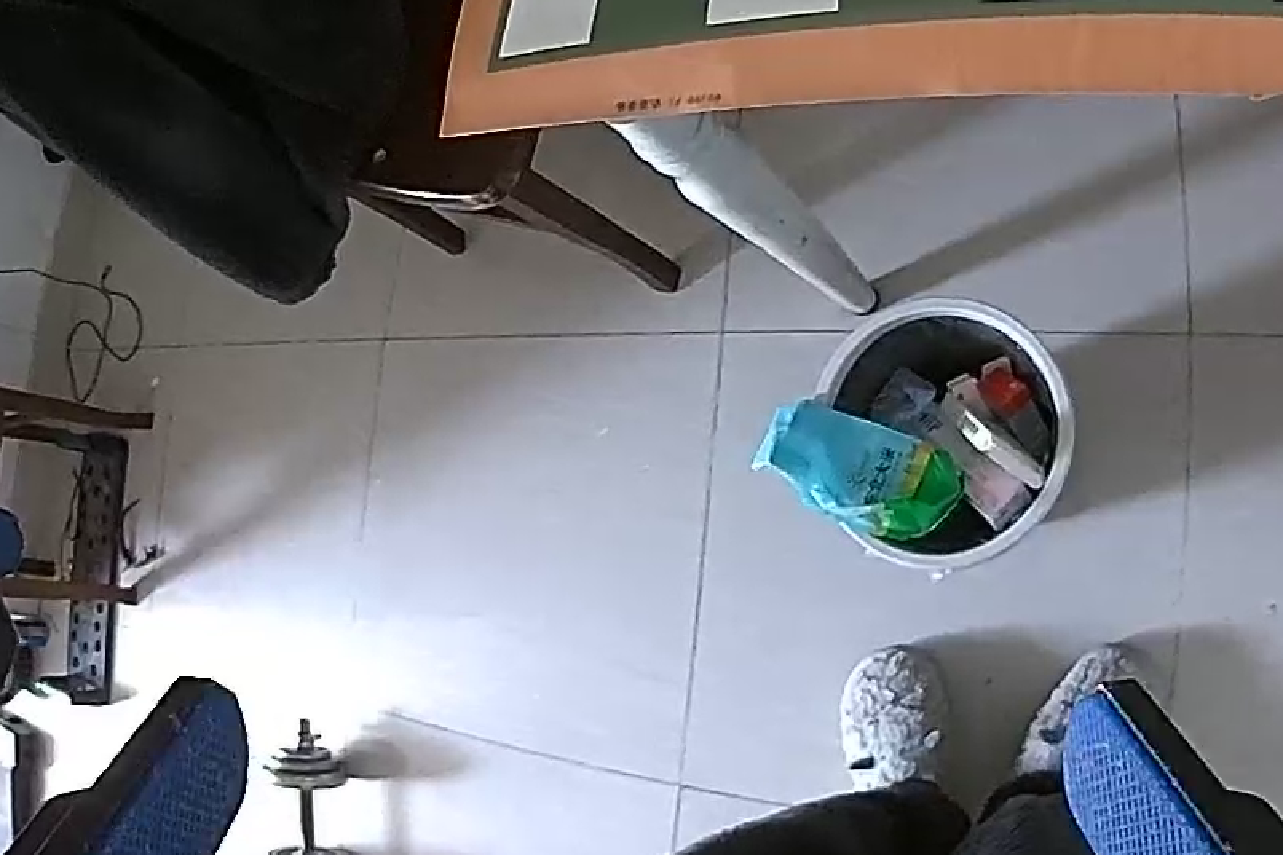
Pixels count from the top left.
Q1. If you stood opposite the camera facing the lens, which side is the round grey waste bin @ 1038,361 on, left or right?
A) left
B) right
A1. A)

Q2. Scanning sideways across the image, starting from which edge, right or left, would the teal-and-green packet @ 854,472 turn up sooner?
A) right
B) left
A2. A)

